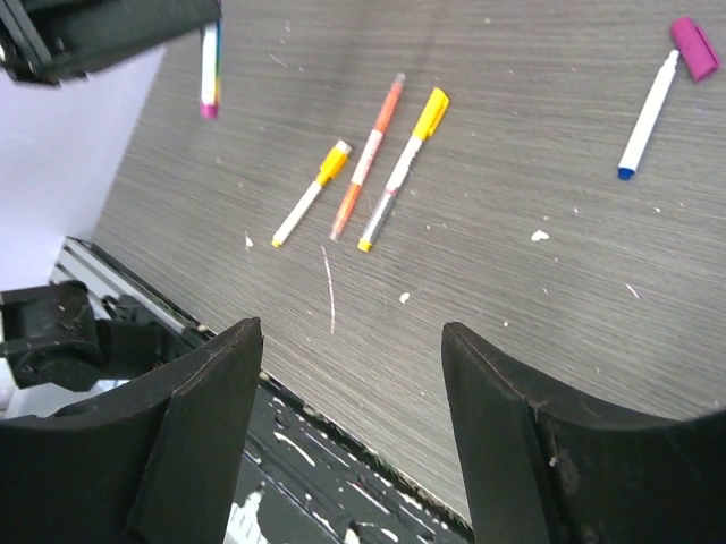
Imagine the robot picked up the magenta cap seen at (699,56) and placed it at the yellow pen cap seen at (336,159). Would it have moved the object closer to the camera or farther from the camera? Farther.
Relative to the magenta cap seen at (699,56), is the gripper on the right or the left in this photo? Left.
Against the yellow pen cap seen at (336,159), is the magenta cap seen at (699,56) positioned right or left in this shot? Right.
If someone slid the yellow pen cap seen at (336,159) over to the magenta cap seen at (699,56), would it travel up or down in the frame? Up.
